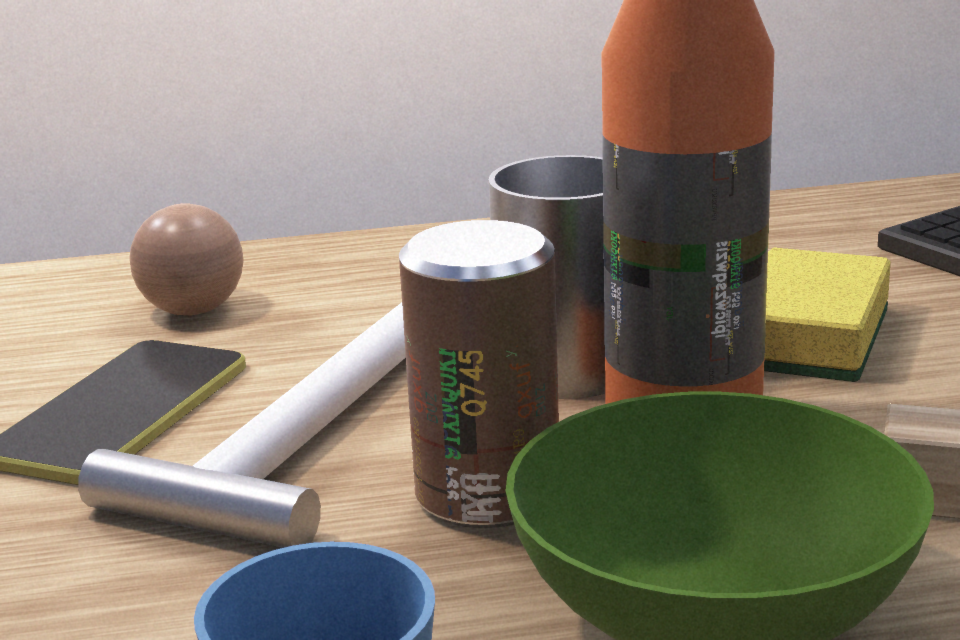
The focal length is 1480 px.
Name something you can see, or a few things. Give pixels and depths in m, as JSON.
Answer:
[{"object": "ball", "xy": [186, 259], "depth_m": 0.854}, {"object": "sponge", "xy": [823, 312], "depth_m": 0.774}]

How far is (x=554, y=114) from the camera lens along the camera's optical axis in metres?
1.172

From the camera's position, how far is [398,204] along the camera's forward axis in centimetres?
117.7

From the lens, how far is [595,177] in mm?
790

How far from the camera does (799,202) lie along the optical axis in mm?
1042

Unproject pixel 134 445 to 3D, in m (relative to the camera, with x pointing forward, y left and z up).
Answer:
(0.724, 0.168, -0.061)

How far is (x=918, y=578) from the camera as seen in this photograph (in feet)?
1.959

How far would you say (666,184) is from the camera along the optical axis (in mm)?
644

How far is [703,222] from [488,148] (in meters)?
0.540

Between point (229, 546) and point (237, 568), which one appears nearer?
point (237, 568)

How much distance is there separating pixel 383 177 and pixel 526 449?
1.984 ft

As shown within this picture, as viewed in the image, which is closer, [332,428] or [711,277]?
[711,277]

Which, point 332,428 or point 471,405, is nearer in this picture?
point 471,405

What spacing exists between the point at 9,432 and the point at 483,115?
1.745ft

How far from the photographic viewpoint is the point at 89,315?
0.901 m

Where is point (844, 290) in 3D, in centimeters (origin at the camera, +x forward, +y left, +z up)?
(80.1, -19.7, 1.6)

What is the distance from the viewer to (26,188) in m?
1.123

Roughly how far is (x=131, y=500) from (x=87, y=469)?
0.090 ft
